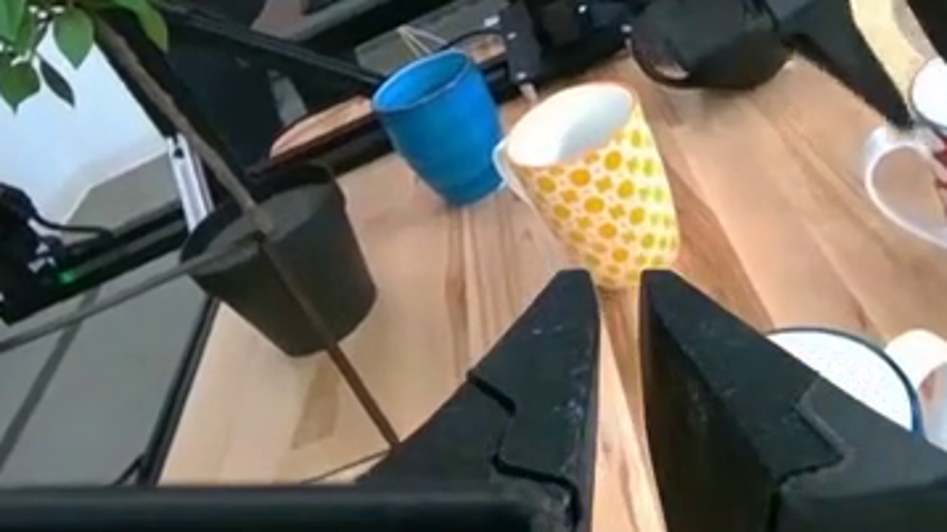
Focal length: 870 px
### Rotate this picture by 180°. Which side is the handle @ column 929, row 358 on relative to the orange-rimmed yellow mug, left or right?
Left.

### Using a depth slice that isolates whichever of the handle and the orange-rimmed yellow mug is nearer, would the slice exclude the orange-rimmed yellow mug?
Yes.

### With view-space z negative in front of the camera, would the orange-rimmed yellow mug or the handle have a z of smaller magnitude? Answer the orange-rimmed yellow mug or the handle.
The handle.

### Imagine a barrier running down the left edge of the frame. Which would be nearer to it sideways, the orange-rimmed yellow mug or the handle?
The orange-rimmed yellow mug.

